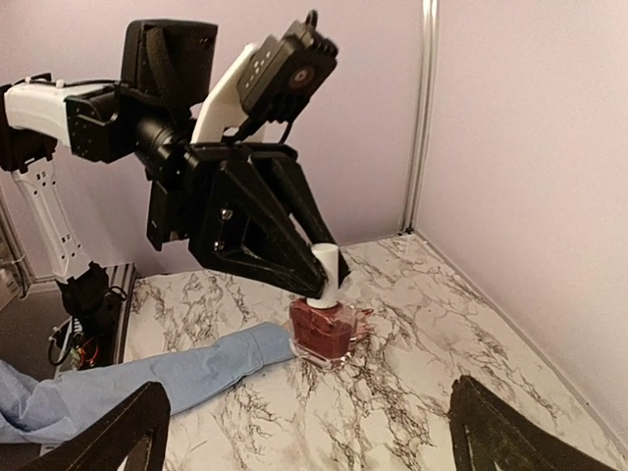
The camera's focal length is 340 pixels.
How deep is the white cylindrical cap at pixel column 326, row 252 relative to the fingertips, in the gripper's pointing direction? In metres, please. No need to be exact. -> roughly 0.09m
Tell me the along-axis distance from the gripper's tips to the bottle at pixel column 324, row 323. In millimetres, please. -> roughly 70mm
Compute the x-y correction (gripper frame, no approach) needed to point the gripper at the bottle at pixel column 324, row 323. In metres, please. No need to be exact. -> right 0.01m, down 0.03m
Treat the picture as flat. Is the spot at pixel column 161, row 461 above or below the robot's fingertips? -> below
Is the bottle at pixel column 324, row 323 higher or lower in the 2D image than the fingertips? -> higher
